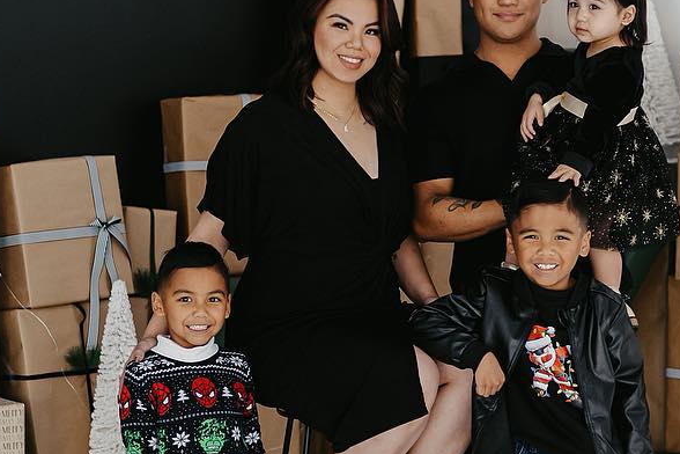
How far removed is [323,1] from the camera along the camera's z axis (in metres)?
3.14

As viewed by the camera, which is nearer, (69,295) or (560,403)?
(560,403)

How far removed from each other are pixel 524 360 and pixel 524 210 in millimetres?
284

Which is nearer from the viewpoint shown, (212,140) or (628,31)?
(628,31)

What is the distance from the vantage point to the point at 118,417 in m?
3.59

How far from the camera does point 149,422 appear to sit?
2.87m

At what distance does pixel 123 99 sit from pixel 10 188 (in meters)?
0.60

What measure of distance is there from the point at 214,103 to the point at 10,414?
3.13 feet

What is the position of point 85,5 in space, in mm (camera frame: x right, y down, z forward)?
(-634, -554, 4137)

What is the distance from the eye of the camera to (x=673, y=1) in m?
4.37

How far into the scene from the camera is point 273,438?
3943mm

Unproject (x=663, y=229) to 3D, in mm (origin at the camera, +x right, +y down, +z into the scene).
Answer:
(645, 5, 3189)

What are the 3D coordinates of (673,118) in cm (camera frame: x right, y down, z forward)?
(87, -28, 419)

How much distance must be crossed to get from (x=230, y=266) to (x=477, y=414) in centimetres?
107

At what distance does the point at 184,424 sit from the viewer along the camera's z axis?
2882 millimetres

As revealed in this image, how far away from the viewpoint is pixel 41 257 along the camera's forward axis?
3.71m

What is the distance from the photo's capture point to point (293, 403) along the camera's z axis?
3.02 m

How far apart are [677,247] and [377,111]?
120cm

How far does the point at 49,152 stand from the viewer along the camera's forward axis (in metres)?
4.07

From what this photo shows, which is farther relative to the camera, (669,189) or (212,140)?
(212,140)

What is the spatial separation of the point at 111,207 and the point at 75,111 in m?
0.42
